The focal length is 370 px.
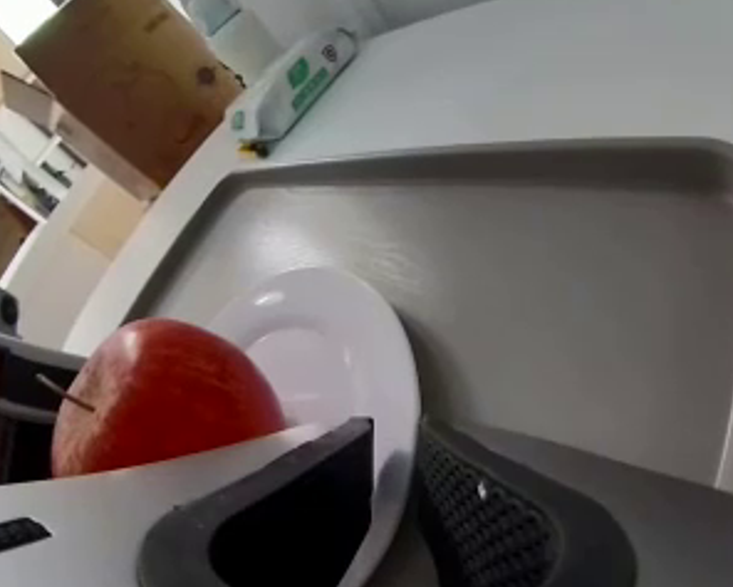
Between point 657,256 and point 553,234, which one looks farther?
point 553,234

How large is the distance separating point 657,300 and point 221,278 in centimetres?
26.2

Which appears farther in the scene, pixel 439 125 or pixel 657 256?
pixel 439 125

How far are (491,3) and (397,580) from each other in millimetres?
458

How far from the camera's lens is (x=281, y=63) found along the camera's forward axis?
0.377 metres

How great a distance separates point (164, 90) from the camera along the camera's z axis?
69.3 centimetres

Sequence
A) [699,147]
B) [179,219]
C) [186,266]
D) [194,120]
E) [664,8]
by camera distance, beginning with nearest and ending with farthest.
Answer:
[699,147], [664,8], [186,266], [179,219], [194,120]

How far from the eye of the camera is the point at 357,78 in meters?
0.372

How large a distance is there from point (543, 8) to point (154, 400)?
382 mm

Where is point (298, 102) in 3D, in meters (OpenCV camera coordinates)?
(-0.078, -0.211, 0.380)

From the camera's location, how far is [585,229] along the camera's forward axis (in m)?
0.125

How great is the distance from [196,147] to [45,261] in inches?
38.71

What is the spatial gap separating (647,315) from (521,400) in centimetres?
4.8

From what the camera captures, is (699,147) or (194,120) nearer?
(699,147)

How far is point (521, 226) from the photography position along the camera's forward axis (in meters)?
0.143

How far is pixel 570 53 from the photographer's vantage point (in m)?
0.200

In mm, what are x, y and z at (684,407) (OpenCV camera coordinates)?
(86, 34, 82)

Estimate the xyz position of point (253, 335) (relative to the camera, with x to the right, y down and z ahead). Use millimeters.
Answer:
(-51, 20, 167)

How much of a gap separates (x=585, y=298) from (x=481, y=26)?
309 millimetres

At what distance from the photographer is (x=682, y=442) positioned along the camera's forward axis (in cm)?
7.9

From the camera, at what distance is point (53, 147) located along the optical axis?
1.239 metres

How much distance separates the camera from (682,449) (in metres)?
0.078

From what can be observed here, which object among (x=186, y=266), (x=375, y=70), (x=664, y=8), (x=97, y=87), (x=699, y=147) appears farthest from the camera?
(x=97, y=87)
